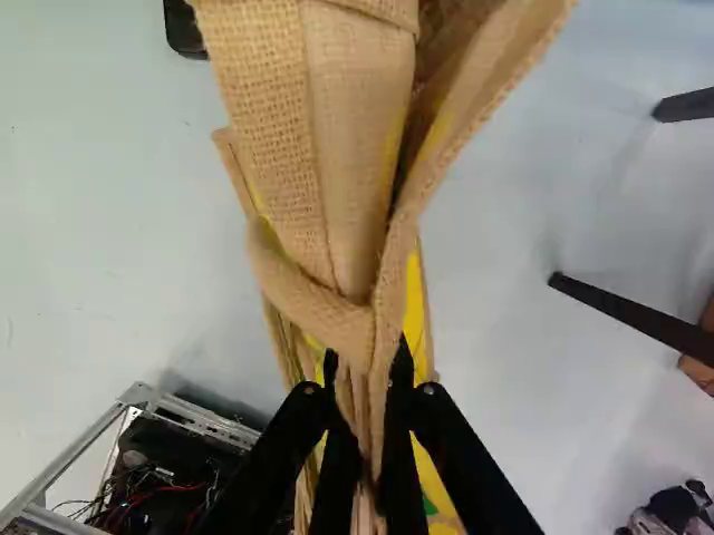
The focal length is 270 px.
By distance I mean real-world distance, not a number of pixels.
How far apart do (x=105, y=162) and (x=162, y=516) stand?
70.4 centimetres

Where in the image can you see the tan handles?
(359, 318)

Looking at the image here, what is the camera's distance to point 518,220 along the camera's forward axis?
555 millimetres

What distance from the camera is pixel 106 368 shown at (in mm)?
609

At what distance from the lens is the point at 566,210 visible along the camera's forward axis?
1.813 ft

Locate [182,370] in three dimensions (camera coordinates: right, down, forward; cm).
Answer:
(-43.1, 21.5, 62.2)

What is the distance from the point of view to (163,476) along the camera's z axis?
1.707 feet

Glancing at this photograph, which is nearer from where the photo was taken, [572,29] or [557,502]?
[572,29]

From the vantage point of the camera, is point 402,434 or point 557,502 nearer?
point 402,434

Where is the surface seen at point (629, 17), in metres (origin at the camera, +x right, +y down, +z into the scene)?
(0.478, -0.476, 0.450)

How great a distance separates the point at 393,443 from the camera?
102 millimetres

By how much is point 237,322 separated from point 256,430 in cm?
25.9

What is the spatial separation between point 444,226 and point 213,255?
47.7 centimetres

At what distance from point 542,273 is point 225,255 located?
683 millimetres

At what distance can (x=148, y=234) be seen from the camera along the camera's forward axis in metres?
0.525

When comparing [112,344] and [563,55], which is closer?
[563,55]

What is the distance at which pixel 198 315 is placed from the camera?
58.2 centimetres

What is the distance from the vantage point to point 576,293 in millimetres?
524
